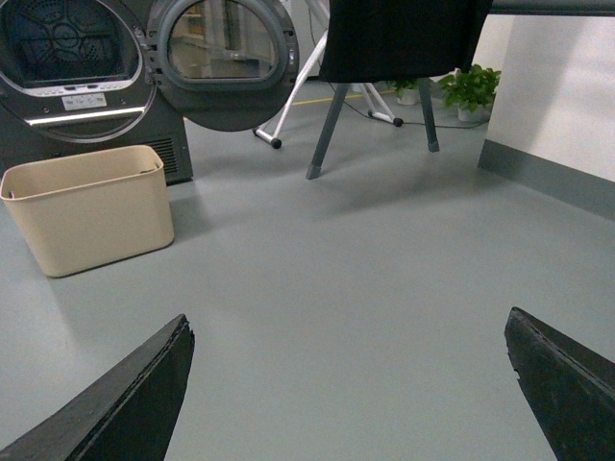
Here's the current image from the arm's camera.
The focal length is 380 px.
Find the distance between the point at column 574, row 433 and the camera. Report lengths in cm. 7.8 centimetres
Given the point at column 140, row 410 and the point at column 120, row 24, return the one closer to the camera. The point at column 140, row 410
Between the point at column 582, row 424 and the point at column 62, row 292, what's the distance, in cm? 108.4 centimetres
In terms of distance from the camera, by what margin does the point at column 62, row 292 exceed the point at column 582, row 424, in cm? 85.7 centimetres
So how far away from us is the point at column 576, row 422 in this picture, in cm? 7.7 centimetres
